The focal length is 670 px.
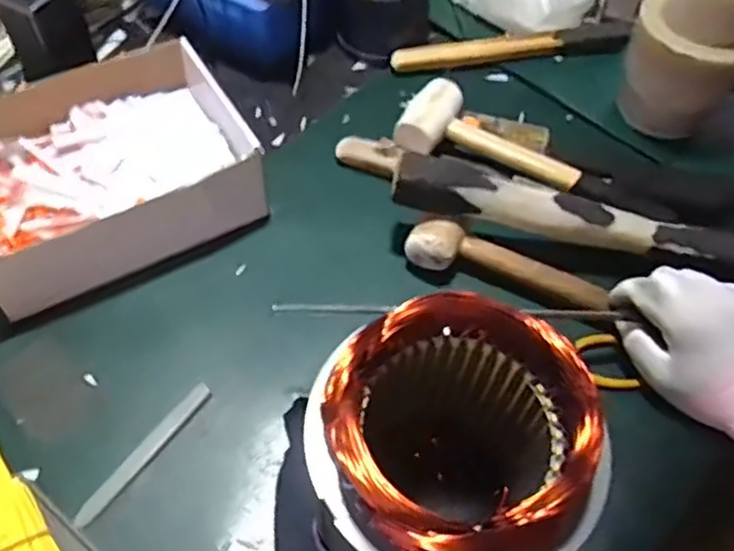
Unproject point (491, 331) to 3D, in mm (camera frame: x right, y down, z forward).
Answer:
(67, 30, 363)

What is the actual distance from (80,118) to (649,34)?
52.4cm

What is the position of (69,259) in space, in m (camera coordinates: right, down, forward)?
(-0.241, -0.013, 0.537)

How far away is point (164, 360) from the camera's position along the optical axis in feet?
1.75

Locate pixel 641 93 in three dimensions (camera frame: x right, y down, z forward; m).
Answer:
(0.266, -0.175, 0.674)

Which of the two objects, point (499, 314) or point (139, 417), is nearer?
point (499, 314)

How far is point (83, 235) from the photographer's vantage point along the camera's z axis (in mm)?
537

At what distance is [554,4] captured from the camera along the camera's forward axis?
2.482 ft

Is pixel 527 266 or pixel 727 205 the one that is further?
pixel 727 205

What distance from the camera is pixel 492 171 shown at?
658 mm

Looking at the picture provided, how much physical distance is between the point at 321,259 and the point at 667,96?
0.36m

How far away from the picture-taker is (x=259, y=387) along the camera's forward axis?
518 mm

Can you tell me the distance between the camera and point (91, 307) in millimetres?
562

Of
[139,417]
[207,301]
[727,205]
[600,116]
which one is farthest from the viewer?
[600,116]

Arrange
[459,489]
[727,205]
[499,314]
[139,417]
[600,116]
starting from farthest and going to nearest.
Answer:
[600,116] → [727,205] → [139,417] → [459,489] → [499,314]

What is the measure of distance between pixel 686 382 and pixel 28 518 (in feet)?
1.57

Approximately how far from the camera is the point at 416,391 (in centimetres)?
45.0

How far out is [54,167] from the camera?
0.58 metres

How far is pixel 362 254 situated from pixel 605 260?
0.728ft

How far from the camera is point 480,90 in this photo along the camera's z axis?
74.9 cm

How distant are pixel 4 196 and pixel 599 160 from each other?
56.5 centimetres

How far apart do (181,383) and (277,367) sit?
0.08m

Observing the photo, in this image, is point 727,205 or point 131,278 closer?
point 131,278
